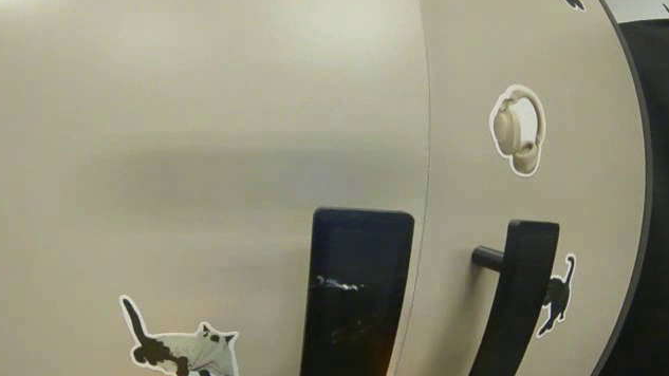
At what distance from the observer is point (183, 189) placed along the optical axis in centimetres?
13.3

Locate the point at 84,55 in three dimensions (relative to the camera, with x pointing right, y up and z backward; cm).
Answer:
(-11.2, 7.7, -11.6)

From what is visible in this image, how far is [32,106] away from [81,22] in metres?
0.054

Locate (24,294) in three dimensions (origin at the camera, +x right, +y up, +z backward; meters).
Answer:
(-0.157, -0.057, -0.110)

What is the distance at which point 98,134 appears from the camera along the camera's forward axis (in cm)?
12.1

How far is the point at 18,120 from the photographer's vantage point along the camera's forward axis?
0.352 feet

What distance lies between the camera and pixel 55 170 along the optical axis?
115mm

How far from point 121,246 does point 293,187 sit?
0.275 feet

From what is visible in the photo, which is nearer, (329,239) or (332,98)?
(329,239)

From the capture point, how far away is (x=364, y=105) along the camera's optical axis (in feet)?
0.503

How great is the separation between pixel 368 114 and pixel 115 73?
0.387 feet

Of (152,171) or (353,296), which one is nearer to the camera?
(353,296)

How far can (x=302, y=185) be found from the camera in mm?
147

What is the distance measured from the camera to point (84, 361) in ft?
0.396

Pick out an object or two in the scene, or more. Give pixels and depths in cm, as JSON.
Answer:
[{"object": "white shoe cabinet", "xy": [194, 161], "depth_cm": 13.4}]

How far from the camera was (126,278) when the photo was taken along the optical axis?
12.7cm

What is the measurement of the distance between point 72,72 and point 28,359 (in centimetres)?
18.5
